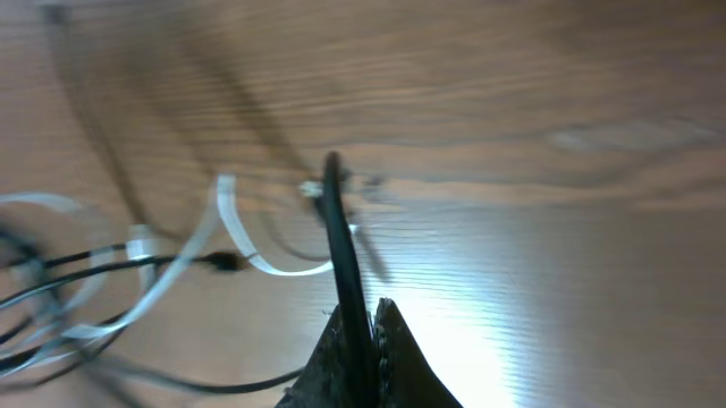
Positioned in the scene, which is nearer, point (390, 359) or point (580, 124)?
point (390, 359)

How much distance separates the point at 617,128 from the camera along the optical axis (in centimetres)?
22.3

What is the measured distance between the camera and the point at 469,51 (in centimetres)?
24.6

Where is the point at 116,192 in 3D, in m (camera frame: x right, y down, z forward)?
(-0.257, -0.011, 0.386)

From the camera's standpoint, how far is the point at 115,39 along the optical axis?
1.159ft

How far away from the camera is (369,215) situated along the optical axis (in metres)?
0.29

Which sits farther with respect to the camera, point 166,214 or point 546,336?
point 166,214

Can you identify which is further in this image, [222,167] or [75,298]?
[75,298]

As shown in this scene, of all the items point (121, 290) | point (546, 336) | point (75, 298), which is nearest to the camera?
point (546, 336)

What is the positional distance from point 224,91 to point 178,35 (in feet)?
0.23

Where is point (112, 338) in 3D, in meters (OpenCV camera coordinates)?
(-0.289, 0.159, 0.427)

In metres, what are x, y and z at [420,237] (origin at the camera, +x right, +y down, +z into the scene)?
(0.046, 0.026, 0.278)

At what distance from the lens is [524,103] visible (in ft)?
0.79

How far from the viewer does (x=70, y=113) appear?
39.2 cm

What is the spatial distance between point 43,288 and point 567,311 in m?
0.58

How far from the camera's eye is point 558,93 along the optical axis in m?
0.23

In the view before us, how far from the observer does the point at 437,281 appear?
27.9 cm

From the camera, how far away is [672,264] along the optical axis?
0.736 ft

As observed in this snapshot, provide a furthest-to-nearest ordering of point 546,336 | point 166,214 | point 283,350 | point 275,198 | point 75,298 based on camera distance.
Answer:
point 75,298 > point 166,214 > point 283,350 > point 275,198 > point 546,336

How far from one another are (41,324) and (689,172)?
68.2 centimetres

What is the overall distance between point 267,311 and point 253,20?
0.25 meters

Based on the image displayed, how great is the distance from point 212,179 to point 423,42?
21.7 cm

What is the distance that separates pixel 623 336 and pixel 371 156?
209 millimetres
